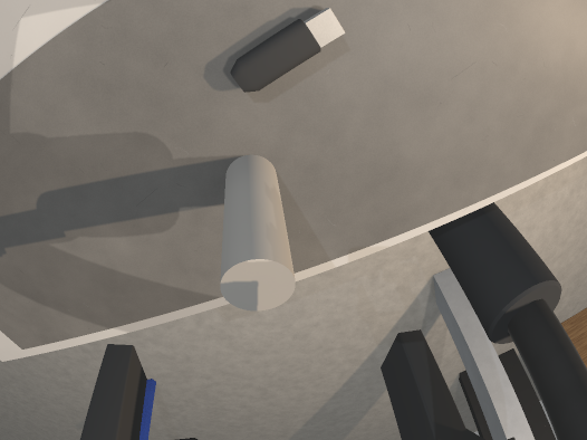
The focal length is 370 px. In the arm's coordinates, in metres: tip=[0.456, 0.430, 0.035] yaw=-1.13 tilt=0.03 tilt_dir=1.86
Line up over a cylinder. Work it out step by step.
Cylinder: pixel (254, 238)
Spot straight below the gripper: (262, 284)
Offset right in the picture ~ -0.003 m
Offset up in the picture ~ 0.012 m
Picture right, in the arm's axes = (cos(yaw), sin(yaw)) = (cos(-1.13), sin(-1.13)) = (0.427, -0.904)
Picture up, in the arm's axes = (-sin(yaw), cos(yaw)) = (0.904, 0.427)
Move = offset right * picture right + offset up * picture up = -0.003 * (0.427, -0.904) + 0.012 * (0.904, 0.427) = (0.010, 0.008) m
Goal = tip + move = (0.456, 0.430) + (0.010, 0.008) = (0.466, 0.438) m
Distance to move = sqrt(0.010**2 + 0.008**2) = 0.013 m
Lined up before moving (within 0.02 m)? 0.013 < 0.02, so yes
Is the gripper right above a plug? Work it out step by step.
Plug: pixel (285, 50)
Spot straight below the gripper: (262, 284)
Offset right in the picture ~ 0.013 m
Offset up in the picture ~ 0.072 m
Picture right, in the arm's axes = (cos(yaw), sin(yaw)) = (cos(-1.13), sin(-1.13)) = (0.427, -0.904)
Picture up, in the arm's axes = (-sin(yaw), cos(yaw)) = (0.904, 0.427)
Move = offset right * picture right + offset up * picture up = 0.013 * (0.427, -0.904) + 0.072 * (0.904, 0.427) = (0.071, 0.019) m
Goal = tip + move = (0.456, 0.430) + (0.071, 0.019) = (0.527, 0.449) m
Distance to move = sqrt(0.071**2 + 0.019**2) = 0.073 m
Lined up (within 0.02 m)? 0.073 >= 0.02, so no
